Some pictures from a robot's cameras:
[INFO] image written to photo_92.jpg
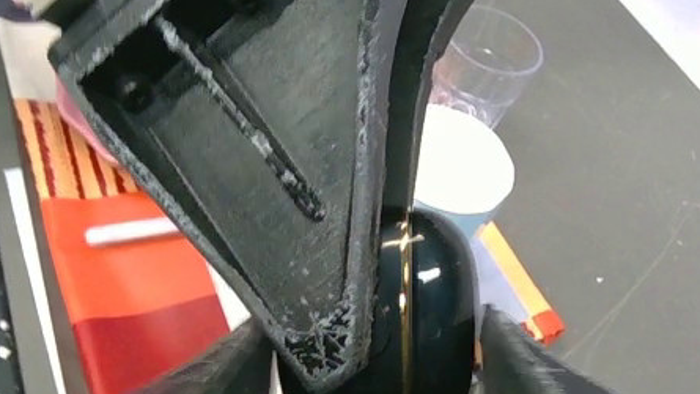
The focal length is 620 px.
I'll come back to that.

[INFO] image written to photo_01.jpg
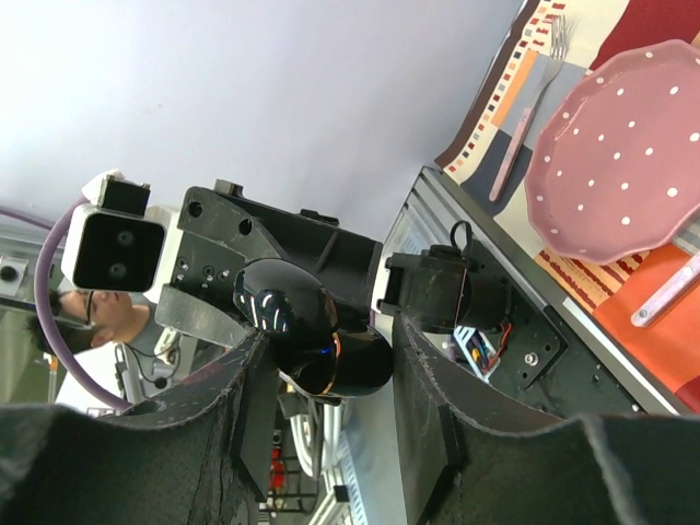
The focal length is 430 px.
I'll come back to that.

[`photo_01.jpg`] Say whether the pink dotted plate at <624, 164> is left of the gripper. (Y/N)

N

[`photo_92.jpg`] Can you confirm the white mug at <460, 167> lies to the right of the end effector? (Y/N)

Y

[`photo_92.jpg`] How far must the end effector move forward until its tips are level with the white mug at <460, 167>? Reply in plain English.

Close to 19.8cm.

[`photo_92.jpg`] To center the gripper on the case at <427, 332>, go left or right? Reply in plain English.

Right, judging by the image.

